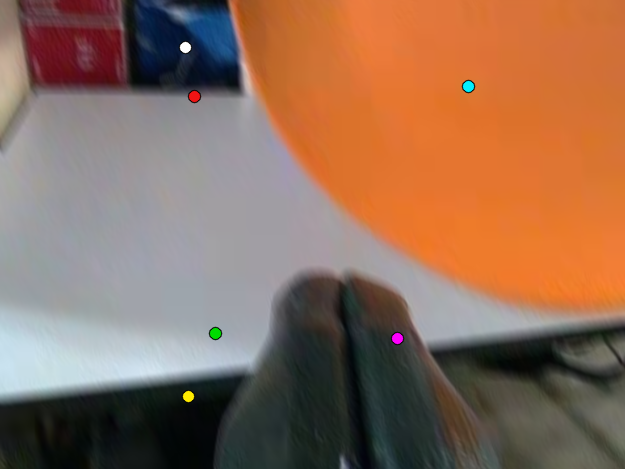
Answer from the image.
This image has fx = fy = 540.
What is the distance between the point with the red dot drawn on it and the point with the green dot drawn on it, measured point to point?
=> 61.2 cm.
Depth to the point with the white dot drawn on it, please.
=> 89.7 cm.
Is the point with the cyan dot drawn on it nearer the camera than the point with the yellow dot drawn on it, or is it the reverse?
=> The point with the cyan dot drawn on it.
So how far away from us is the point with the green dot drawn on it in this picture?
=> 34.2 cm.
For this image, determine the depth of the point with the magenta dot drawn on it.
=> 7.2 cm.
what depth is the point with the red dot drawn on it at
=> 86.8 cm.
